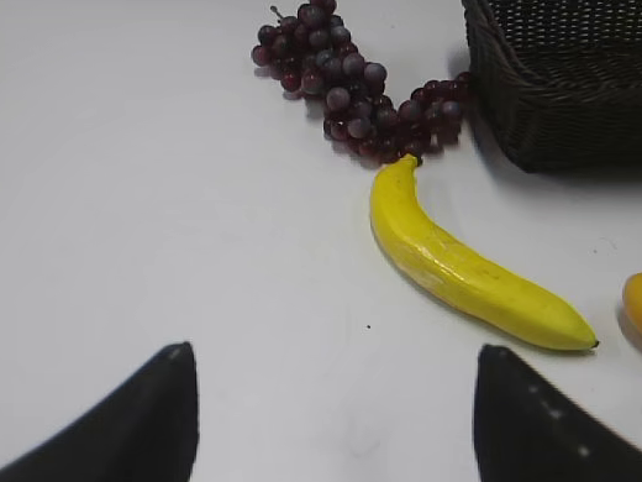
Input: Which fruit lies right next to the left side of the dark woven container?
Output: The bunch of grapes
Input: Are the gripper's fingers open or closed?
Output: Open
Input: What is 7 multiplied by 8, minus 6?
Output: 50
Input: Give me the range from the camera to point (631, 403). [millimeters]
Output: 360 mm.
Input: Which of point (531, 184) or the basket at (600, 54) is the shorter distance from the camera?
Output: Point (531, 184).
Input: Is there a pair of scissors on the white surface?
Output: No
